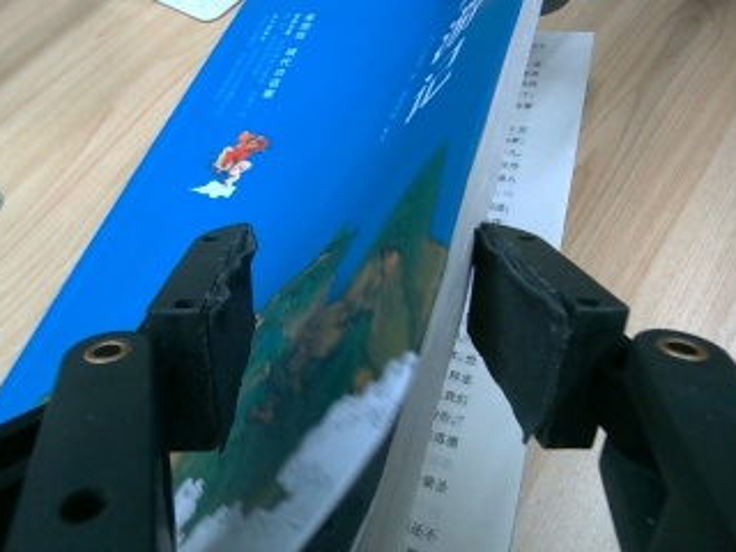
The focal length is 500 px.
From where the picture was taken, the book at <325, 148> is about 0.185 metres away.
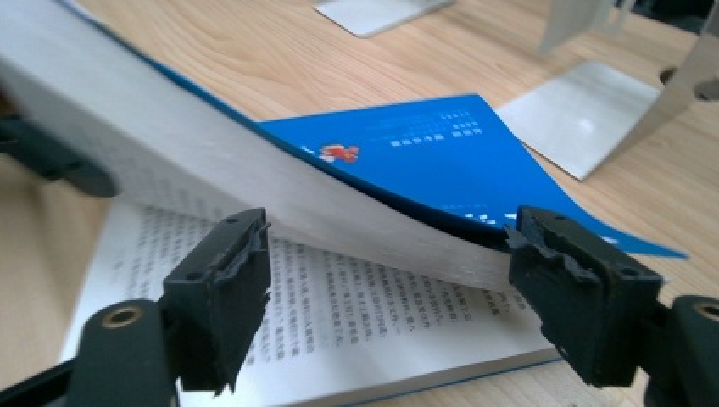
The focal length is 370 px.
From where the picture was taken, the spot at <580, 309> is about 0.074 metres away.
